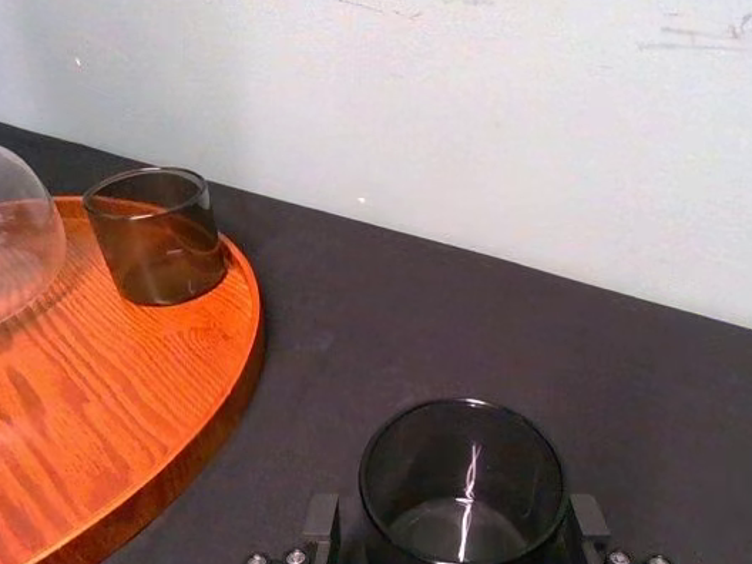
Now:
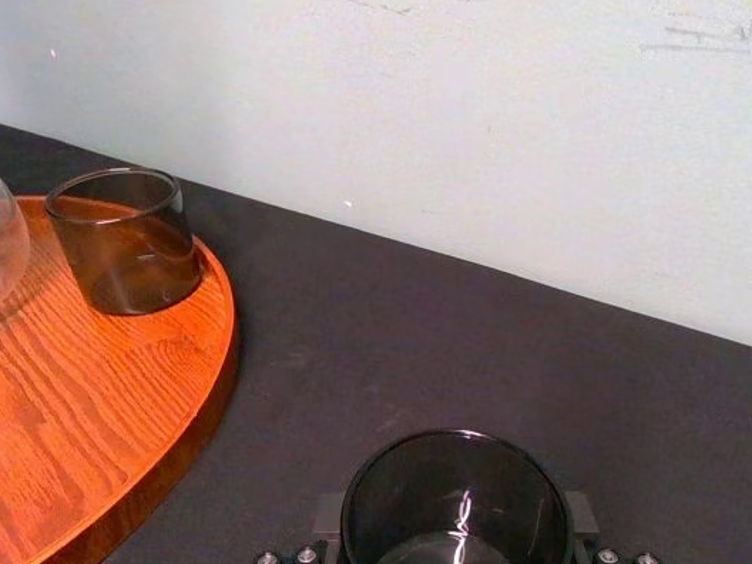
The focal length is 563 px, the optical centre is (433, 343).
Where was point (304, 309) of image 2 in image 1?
[323, 299]
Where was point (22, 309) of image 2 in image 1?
[60, 301]
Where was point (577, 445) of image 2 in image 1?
[583, 418]
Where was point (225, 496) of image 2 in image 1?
[258, 466]
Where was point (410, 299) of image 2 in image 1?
[423, 288]
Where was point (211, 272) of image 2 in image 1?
[236, 265]
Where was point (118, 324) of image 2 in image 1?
[151, 313]
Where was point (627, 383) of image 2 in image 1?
[630, 363]
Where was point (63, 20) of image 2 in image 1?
[89, 30]
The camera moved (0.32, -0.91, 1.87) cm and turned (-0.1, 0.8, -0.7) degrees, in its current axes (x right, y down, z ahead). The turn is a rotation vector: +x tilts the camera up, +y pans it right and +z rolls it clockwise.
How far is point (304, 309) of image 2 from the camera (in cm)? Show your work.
In image 1: (323, 299)
Lens distortion: small
Corrected for the turn = (323, 299) rotated by (0.1, -0.8, 0.7) degrees = (315, 296)
Shift in y = 296 - 309 = -13 px
Pixels from centre = 296 - 343 = -47 px
Depth = (focal length × move down - pixels from centre × move ahead) / shift = (563 × (-0.91) - (-47) × 1.87) / (-13) = (-512.33 - (-87.89)) / (-13) = -424.44 / (-13) = 32.6 cm
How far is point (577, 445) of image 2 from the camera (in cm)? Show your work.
In image 1: (583, 418)
Lens distortion: small
Corrected for the turn = (583, 418) rotated by (0.1, -0.8, 0.7) degrees = (574, 419)
Shift in y = 419 - 445 = -26 px
Pixels from centre = 419 - 343 = 76 px
Depth = (focal length × move down - pixels from centre × move ahead) / shift = (563 × (-0.91) - 76 × 1.87) / (-26) = (-512.33 - 142.12) / (-26) = -654.45 / (-26) = 25.2 cm
